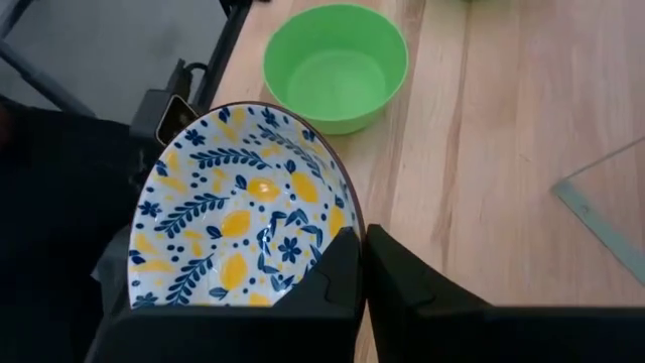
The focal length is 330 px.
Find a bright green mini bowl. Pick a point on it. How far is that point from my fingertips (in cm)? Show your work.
Where the fingertips would meet: at (356, 238), depth ≈ 10.9 cm
Bright green mini bowl: at (337, 49), depth ≈ 32.0 cm
Ahead = object depth − fingertip depth = 32.0 − 10.9 = 21.1 cm
Right of the fingertips ≈ 0.2 cm
Down from the fingertips ≈ -15.0 cm
Total distance = √(ahead² + right² + down²) = √(21.1² + 0.2² + (-15.0)²) = 25.9 cm
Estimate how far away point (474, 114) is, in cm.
30.2
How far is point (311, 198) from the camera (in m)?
0.164
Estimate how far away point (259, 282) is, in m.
0.168
